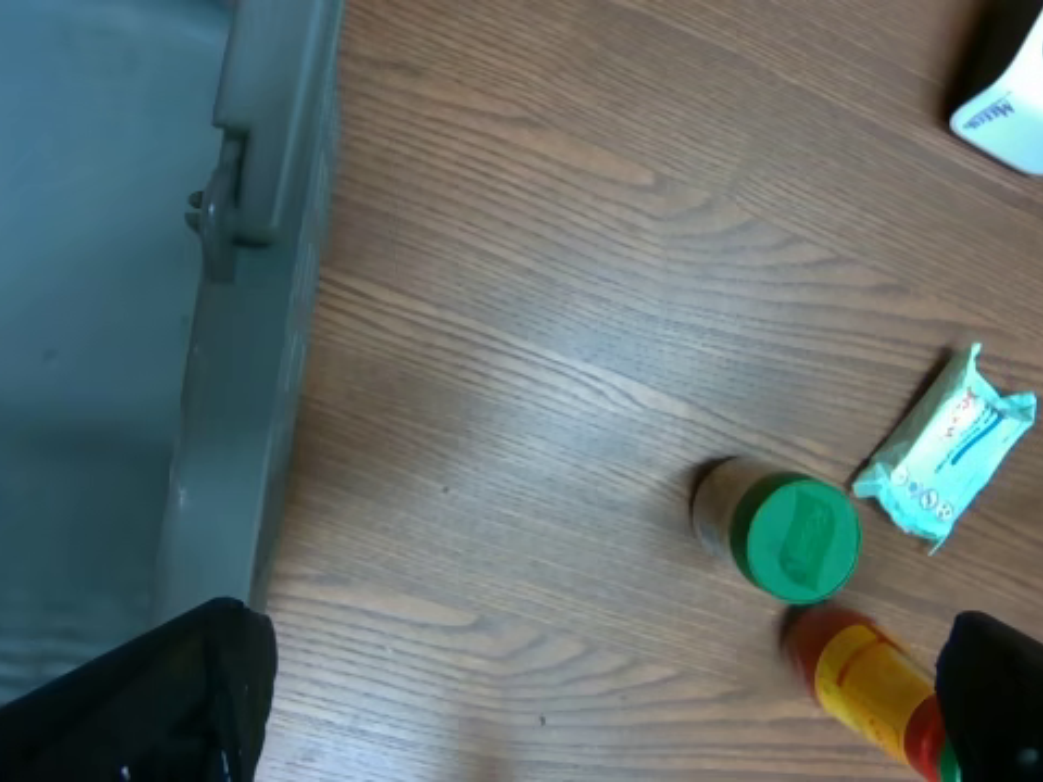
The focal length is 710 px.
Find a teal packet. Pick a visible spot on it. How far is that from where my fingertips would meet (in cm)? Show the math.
Where the fingertips would meet: at (593, 642), depth ≈ 9.5 cm
Teal packet: at (933, 465), depth ≈ 44.2 cm
Ahead = object depth − fingertip depth = 44.2 − 9.5 = 34.7 cm
Right of the fingertips ≈ 21.0 cm
Down from the fingertips ≈ 1.2 cm
Straight-line distance = √(ahead² + right² + down²) = √(34.7² + 21.0² + 1.2²) = 40.6 cm
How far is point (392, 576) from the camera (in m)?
0.405
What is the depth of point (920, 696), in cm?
35.8
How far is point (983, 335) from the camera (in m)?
0.482
